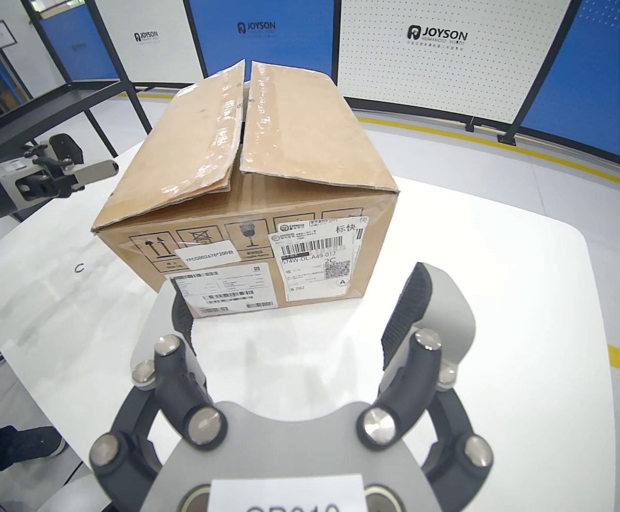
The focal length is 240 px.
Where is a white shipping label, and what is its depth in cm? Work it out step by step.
Position in the image: (220, 253)
Edge pixels: (182, 259), (236, 250)
Size in pixels = √((236 - 182)² + (259 - 250)²) = 55 px
True size ≈ 5.0 cm
Depth = focal length × true size / size in pixels = 240 × 5.0 / 55 = 21.8 cm
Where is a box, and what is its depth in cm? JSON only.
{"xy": [283, 219], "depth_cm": 18.6}
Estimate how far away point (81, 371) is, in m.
0.27
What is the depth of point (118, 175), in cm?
52.6
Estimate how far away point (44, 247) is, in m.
0.41
